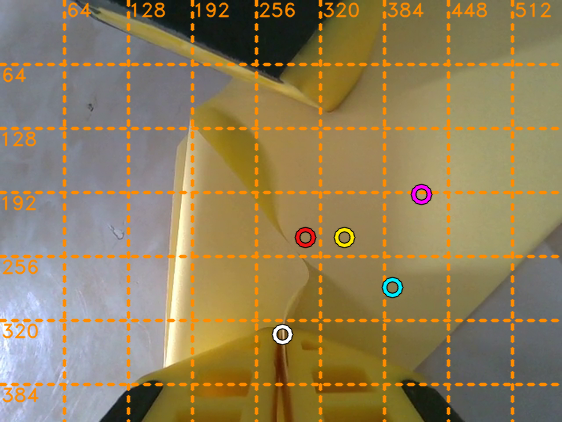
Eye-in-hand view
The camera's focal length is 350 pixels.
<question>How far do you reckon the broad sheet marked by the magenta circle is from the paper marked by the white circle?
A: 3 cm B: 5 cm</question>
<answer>B: 5 cm</answer>
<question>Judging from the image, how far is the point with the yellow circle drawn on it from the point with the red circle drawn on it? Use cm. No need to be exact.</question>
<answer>1 cm.</answer>
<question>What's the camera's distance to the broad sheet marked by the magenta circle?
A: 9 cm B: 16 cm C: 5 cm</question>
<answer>A: 9 cm</answer>
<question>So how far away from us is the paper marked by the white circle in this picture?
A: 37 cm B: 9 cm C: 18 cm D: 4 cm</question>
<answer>B: 9 cm</answer>
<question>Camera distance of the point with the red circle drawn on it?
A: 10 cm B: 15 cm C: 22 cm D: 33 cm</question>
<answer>A: 10 cm</answer>
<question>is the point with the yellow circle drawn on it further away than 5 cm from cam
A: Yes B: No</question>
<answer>A: Yes</answer>
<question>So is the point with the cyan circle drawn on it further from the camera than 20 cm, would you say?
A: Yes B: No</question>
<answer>B: No</answer>
